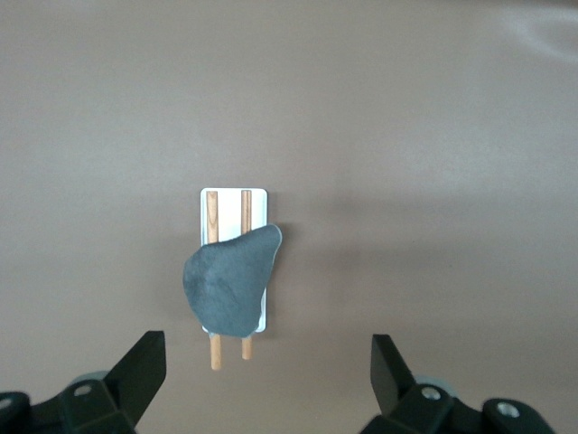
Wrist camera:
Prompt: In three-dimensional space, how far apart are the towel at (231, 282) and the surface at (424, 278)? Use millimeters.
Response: Somewhere around 340 mm.

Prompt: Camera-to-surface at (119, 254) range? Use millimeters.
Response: Around 573 mm.

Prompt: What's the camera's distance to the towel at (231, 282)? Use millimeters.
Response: Roughly 456 mm.

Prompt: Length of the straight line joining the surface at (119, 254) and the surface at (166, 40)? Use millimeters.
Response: That's roughly 349 mm.

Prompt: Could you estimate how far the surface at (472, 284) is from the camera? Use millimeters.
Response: About 609 mm from the camera.

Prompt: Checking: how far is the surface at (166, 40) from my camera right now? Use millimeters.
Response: Roughly 540 mm from the viewpoint.

